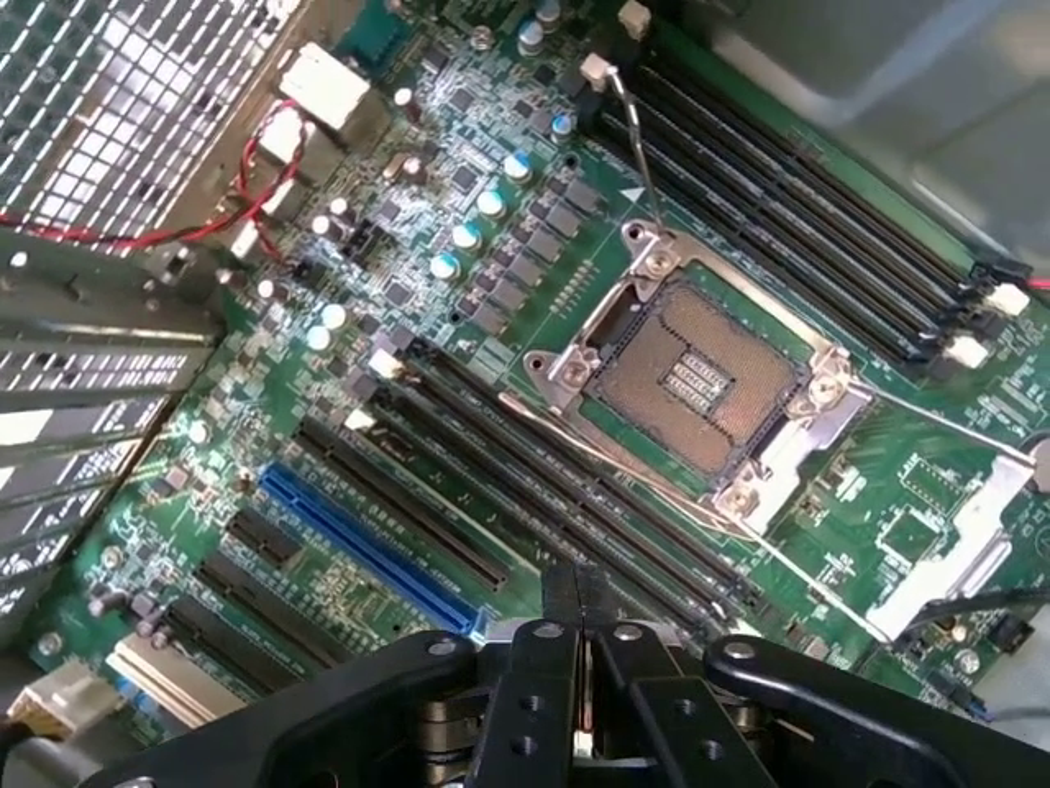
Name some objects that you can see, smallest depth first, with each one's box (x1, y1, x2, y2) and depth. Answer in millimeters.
- cylindrical capacitor: [394, 87, 422, 123], 210 mm
- cylindrical capacitor: [517, 20, 545, 57], 210 mm
- black PCIe slot: [651, 48, 965, 292], 210 mm
- cylindrical capacitor: [551, 113, 576, 143], 211 mm
- black PCIe slot: [638, 69, 956, 333], 211 mm
- black PCIe slot: [594, 117, 929, 363], 212 mm
- cylindrical capacitor: [504, 151, 533, 184], 212 mm
- cylindrical capacitor: [477, 189, 507, 220], 214 mm
- cylindrical capacitor: [451, 223, 482, 251], 214 mm
- cylindrical capacitor: [430, 253, 459, 282], 215 mm
- black PCIe slot: [294, 419, 507, 591], 219 mm
- white plastic connector: [8, 660, 123, 739], 219 mm
- blue PCIe slot: [259, 463, 481, 635], 221 mm
- black RAM slot: [226, 509, 302, 568], 222 mm
- black RAM slot: [195, 552, 351, 668], 223 mm
- black RAM slot: [164, 598, 299, 694], 224 mm
- black PCIe slot: [377, 391, 710, 629], 224 mm
- green motherboard: [26, 0, 1050, 703], 228 mm

